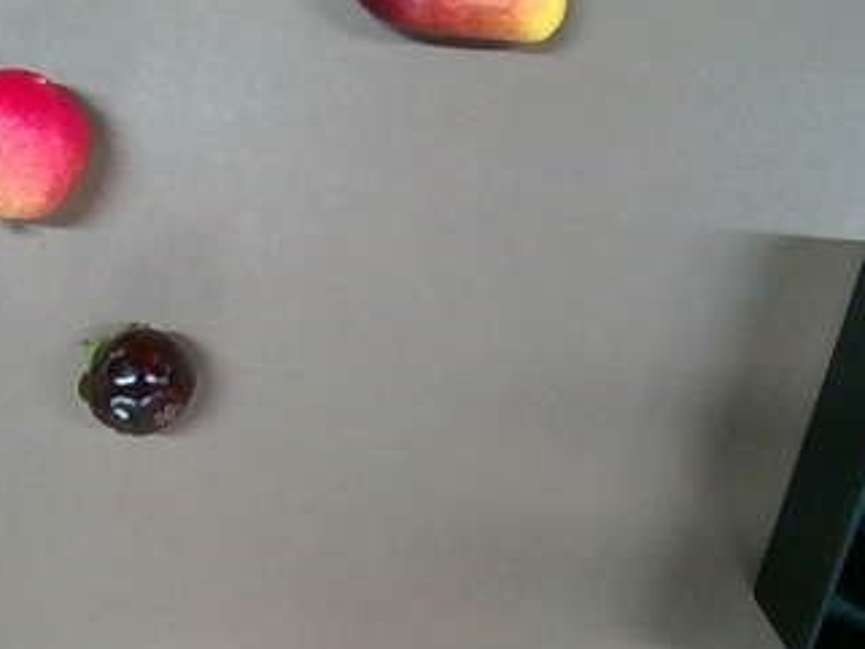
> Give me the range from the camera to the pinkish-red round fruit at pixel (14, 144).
Depth: 53 centimetres.
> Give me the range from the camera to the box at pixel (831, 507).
Depth: 54 centimetres.
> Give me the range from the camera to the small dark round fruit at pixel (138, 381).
Depth: 57 centimetres.
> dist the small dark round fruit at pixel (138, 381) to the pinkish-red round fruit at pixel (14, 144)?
About 14 centimetres.
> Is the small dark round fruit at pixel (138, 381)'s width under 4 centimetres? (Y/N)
N
